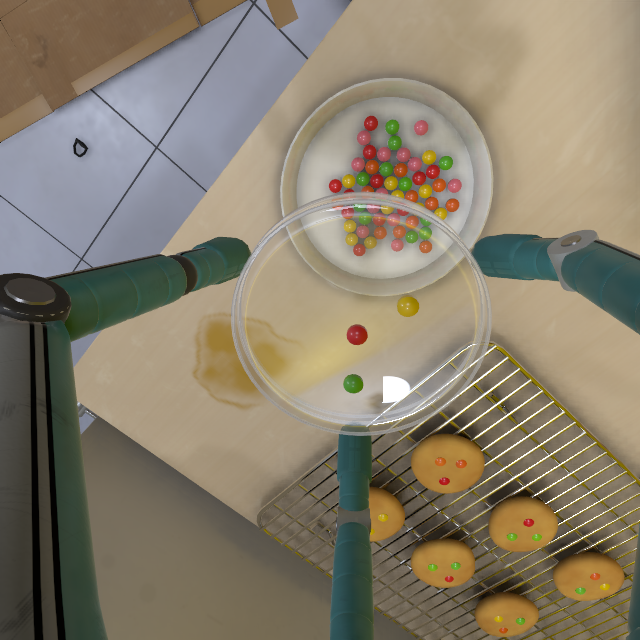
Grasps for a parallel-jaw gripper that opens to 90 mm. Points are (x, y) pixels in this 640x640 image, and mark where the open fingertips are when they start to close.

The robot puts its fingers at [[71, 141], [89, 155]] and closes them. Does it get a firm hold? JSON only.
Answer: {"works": true}

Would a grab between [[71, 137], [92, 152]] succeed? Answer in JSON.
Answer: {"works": true}

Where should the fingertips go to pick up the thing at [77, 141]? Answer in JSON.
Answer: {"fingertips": [[69, 139], [91, 155]]}

